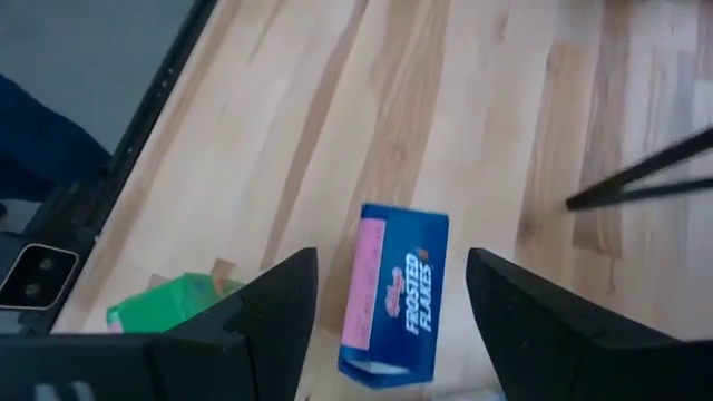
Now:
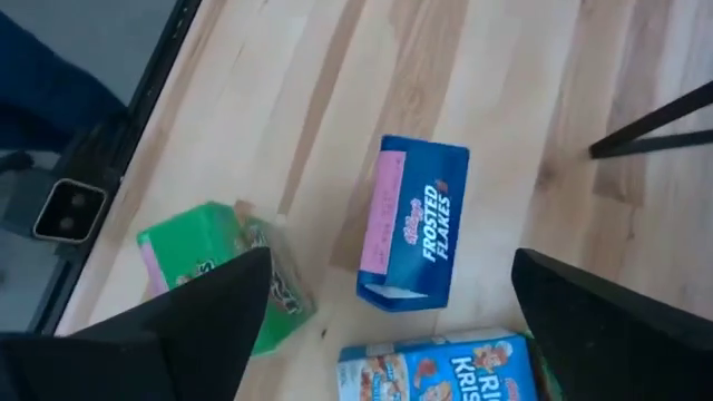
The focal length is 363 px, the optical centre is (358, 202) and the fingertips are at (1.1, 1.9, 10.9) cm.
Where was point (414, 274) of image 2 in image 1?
[397, 348]
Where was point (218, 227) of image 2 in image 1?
[194, 300]
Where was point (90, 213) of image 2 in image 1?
[59, 277]
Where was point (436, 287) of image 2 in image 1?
[420, 361]
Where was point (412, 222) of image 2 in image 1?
[394, 292]
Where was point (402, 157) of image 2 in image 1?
[382, 226]
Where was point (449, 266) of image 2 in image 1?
[433, 338]
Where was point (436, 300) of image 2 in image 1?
[420, 374]
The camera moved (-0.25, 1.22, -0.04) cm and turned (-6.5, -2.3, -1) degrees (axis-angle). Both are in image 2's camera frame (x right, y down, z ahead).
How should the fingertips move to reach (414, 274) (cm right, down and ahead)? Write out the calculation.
Match in image 1: (397, 348)
Lens distortion: small
Without the rotation = (397, 348) rotated by (6.5, 2.3, 1) degrees = (408, 303)
Parallax in y = 303 - 274 = 29 px
Pixels from centre = 303 - 202 = 101 px
Depth = (focal length × move down - pixels from centre × move ahead) / parallax = (363 × 1.22 - 101 × (-0.04)) / 29 = (442.86 - (-4.04)) / 29 = 446.9 / 29 = 15.4 cm
Right of the camera = (x - centre x) × depth / focal length = (414 - 358) × 15.4 / 363 = 2.4 cm
Down from the camera = (y - centre y) × depth / focal length = (274 - 202) × 15.4 / 363 = 3.1 cm
Offset = (right, down, depth) - fingertips = (2.4, 3.1, 15.4) - (1.1, 1.9, 10.9) = (1.3, 1.2, 4.5) cm
If I closed now, would that point be between the fingertips? no
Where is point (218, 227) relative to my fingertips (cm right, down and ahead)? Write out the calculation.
Match in image 1: (194, 300)
Lens distortion: small
Without the rotation = (194, 300) rotated by (6.5, 2.3, 1) degrees = (214, 253)
Parallax in y = 253 - 227 = 26 px
Pixels from centre = 253 - 202 = 51 px
Depth = (focal length × move down - pixels from centre × move ahead) / parallax = (363 × 1.22 - 51 × (-0.04)) / 26 = (442.86 - (-2.04)) / 26 = 444.9 / 26 = 17.1 cm
Right of the camera = (x - centre x) × depth / focal length = (218 - 358) × 17.1 / 363 = -6.6 cm
Down from the camera = (y - centre y) × depth / focal length = (227 - 202) × 17.1 / 363 = 1.2 cm
Offset = (right, down, depth) - fingertips = (-6.6, 1.2, 17.1) - (1.1, 1.9, 10.9) = (-7.7, -0.7, 6.2) cm
If I closed now, would that point be between the fingertips? no
